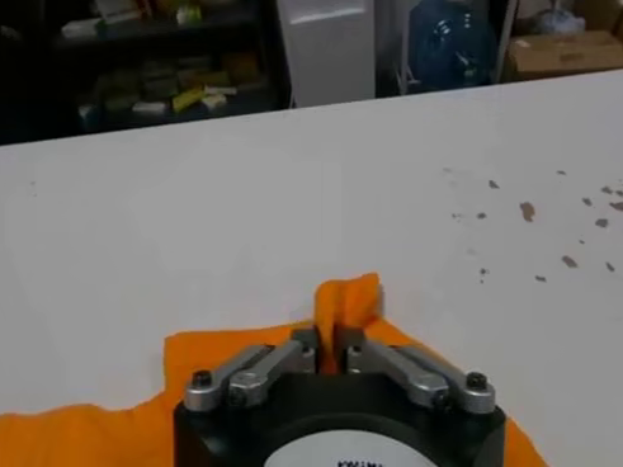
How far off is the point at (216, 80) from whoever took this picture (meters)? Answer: 1.673 meters.
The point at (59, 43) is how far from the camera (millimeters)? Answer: The camera is 1401 millimeters from the point at (59, 43).
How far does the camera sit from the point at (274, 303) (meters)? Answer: It's 0.255 meters away.
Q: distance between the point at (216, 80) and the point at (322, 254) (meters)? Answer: Close to 1.581 meters.
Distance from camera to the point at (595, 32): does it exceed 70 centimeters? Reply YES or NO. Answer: YES
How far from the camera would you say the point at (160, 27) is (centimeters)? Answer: Its depth is about 142.6 centimeters.
